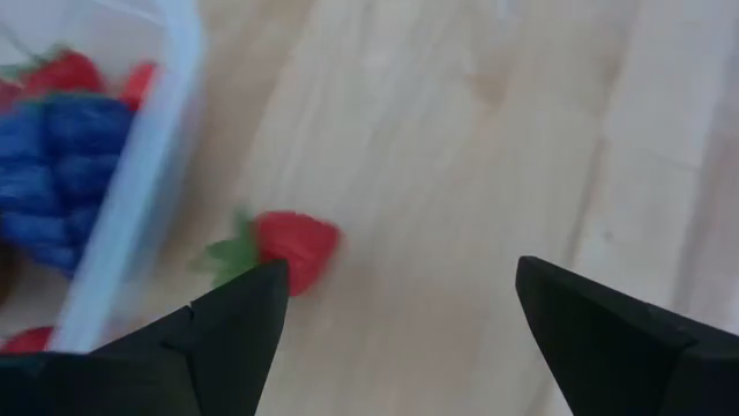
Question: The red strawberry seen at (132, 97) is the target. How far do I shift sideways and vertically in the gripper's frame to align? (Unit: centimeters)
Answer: left 9.4 and up 4.8

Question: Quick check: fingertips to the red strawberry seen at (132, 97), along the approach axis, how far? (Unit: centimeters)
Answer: 3.8

